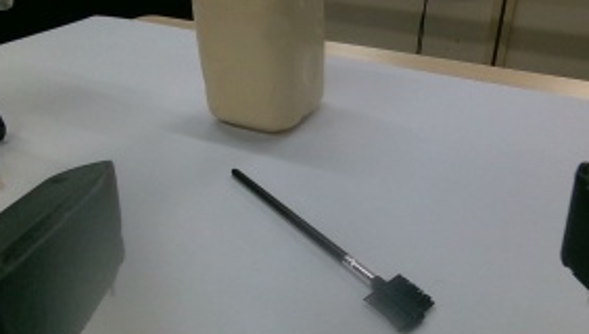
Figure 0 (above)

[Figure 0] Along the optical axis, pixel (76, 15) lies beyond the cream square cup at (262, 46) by 856 millimeters.
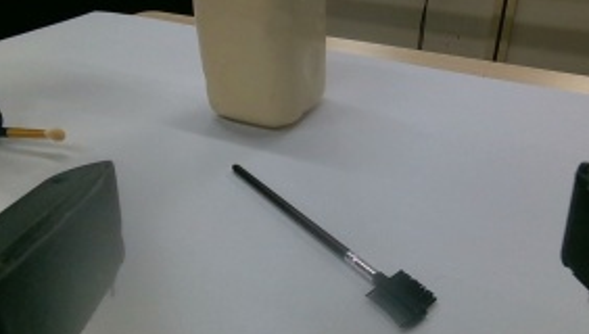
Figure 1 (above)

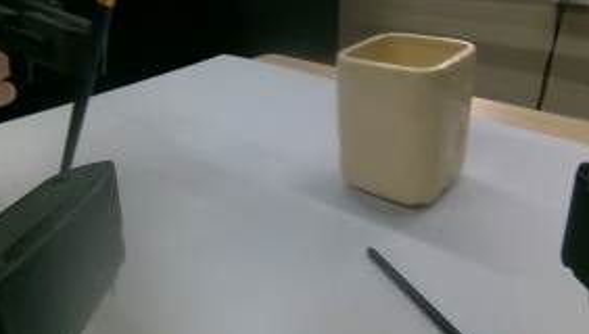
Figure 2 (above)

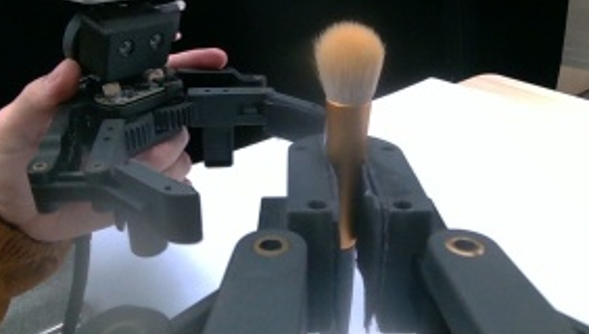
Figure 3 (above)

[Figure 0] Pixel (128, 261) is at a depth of 248 millimeters.
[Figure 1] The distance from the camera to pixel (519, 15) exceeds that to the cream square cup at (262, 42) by 1044 millimeters.
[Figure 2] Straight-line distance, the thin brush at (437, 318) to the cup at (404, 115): 127 millimeters.
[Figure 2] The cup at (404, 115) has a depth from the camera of 299 millimeters.
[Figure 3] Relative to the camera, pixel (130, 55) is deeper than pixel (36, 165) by 48 millimeters.
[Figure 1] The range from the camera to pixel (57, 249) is 65 millimeters.
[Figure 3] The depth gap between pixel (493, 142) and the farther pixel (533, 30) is 781 millimeters.
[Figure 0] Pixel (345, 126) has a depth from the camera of 368 millimeters.
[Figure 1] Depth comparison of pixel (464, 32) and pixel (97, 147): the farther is pixel (464, 32).
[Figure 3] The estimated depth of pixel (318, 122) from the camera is 242 millimeters.
